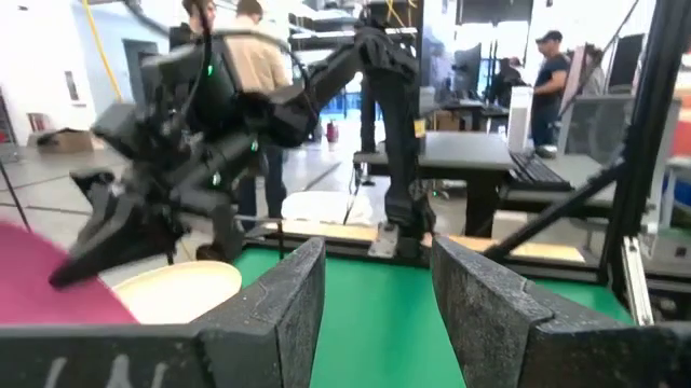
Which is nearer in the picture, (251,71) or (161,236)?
(161,236)

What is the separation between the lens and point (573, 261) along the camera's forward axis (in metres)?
0.694

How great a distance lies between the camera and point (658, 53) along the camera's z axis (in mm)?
499

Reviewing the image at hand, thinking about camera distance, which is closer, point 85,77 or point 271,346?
point 271,346

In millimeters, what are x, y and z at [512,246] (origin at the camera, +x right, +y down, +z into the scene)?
(314, 93, 668)

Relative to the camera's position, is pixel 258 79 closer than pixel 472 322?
No

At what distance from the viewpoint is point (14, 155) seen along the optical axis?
522.5cm

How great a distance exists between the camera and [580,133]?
1.867 m

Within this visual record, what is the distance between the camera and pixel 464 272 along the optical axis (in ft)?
0.268

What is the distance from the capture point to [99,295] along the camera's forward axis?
280 millimetres

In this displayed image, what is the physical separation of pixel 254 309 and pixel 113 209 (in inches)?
11.61

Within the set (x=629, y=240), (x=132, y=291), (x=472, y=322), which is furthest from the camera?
(x=629, y=240)

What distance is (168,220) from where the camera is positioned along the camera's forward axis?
0.963 ft

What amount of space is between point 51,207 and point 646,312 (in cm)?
453.1

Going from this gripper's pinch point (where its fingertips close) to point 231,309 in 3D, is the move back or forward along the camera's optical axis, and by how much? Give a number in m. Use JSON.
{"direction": "back", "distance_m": 0.044}

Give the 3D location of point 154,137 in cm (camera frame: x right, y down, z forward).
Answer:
(-15.8, -4.9, 28.4)

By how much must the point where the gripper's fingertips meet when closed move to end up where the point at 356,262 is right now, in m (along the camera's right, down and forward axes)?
(0.008, 0.119, 0.635)

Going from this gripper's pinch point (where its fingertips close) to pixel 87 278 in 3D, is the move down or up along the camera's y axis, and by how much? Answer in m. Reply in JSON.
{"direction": "down", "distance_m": 0.045}

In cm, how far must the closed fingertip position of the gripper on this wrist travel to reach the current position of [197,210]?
21.9

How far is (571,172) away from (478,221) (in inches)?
13.34

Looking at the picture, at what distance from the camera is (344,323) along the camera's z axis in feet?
1.835

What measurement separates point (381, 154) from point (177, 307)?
2.491 feet

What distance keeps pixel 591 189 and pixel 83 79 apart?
22.794 ft

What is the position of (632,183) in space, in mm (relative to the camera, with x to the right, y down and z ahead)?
(461, -23, 562)

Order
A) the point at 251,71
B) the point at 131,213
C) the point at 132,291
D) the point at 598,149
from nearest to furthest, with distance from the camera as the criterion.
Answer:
the point at 131,213 < the point at 132,291 < the point at 598,149 < the point at 251,71

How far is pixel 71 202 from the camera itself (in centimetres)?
361.4

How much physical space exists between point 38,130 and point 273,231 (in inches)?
263.18
